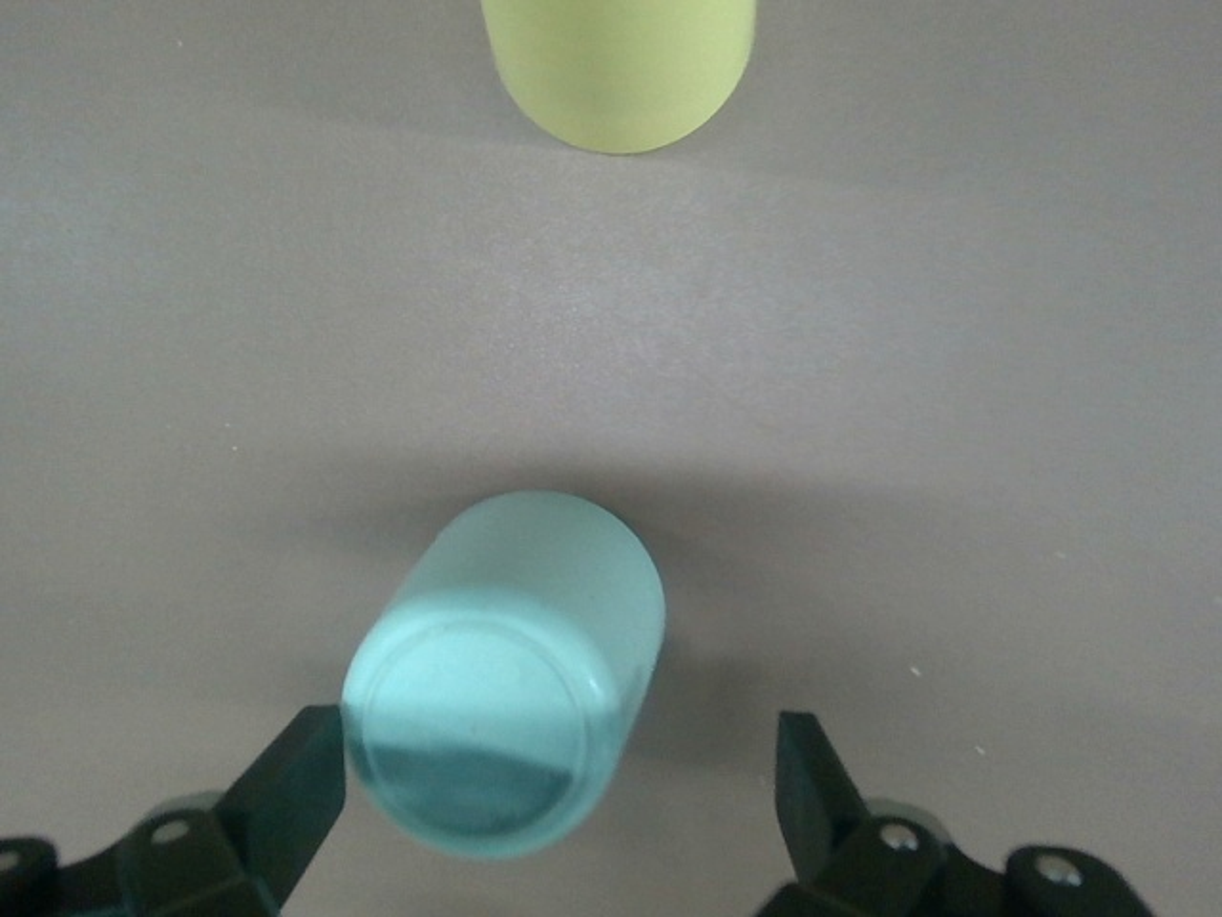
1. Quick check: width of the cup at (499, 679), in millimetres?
That'd be about 52 mm.
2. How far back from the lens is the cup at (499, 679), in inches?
About 5.3 in.
